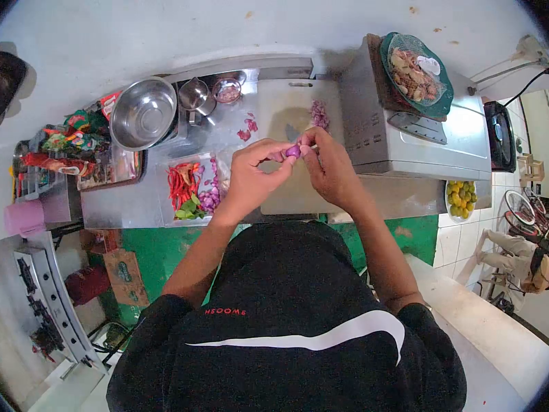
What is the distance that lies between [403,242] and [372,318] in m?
1.70

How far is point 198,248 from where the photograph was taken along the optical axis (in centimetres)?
35.6

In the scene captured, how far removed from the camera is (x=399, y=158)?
384 mm

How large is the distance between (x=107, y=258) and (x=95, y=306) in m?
0.60

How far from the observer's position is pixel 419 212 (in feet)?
2.22

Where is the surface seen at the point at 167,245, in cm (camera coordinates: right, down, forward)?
(-81.2, 30.3, 144.9)

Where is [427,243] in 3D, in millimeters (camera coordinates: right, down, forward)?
(1412, 331, 1549)

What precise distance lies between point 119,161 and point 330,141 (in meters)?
0.73

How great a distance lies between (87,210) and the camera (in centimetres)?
63.5

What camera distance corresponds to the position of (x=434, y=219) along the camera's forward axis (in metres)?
1.53

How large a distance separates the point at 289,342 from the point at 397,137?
419 millimetres

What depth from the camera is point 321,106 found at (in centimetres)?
60.3

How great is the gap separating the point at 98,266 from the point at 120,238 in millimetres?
415

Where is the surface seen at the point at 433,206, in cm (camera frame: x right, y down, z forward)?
(63.6, 0.0, 66.9)

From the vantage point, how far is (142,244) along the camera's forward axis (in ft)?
4.65

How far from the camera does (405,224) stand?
60.97 inches

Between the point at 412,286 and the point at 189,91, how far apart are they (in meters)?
0.80

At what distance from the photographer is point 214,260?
0.37 m
